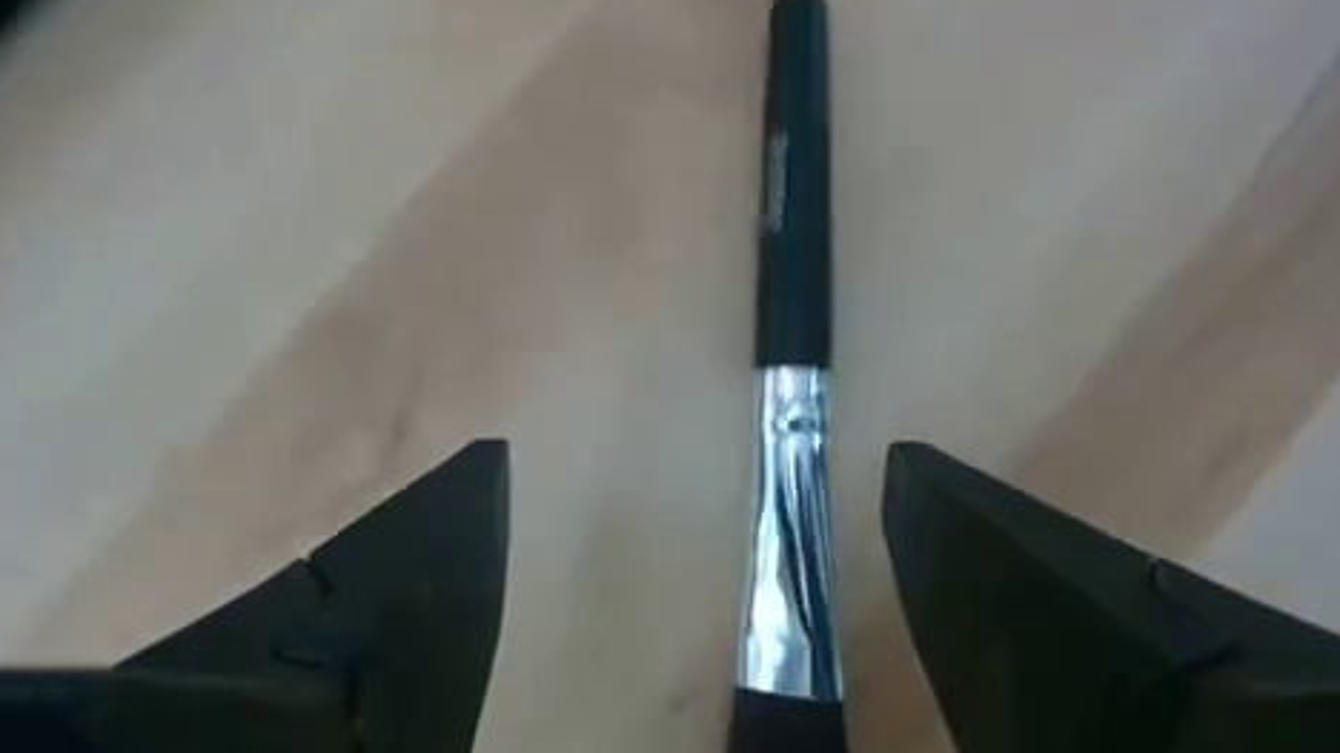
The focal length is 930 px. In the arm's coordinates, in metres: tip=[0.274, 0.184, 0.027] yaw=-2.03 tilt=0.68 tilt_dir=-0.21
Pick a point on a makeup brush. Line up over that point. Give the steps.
Makeup brush: pixel (785, 233)
Going straight down, the gripper lands at: (733, 521)
Offset right in the picture ≈ 0.011 m
Offset up in the picture ≈ 0.045 m
Picture right, in the arm's axes = (cos(yaw), sin(yaw)) = (cos(-2.03), sin(-2.03)) = (-0.443, -0.896)
Picture up, in the arm's axes = (-sin(yaw), cos(yaw)) = (0.896, -0.443)
Move = offset right × picture right + offset up × picture up = 0.011 × (-0.443, -0.896) + 0.045 × (0.896, -0.443) = (0.035, -0.030) m
Target = tip + move = (0.274, 0.184) + (0.035, -0.030) = (0.309, 0.154) m
Length of the move = √(0.035² + (-0.030)²) = 0.046 m
Lined up before the move (within 0.02 m)? 0.046 ≥ 0.02, so no
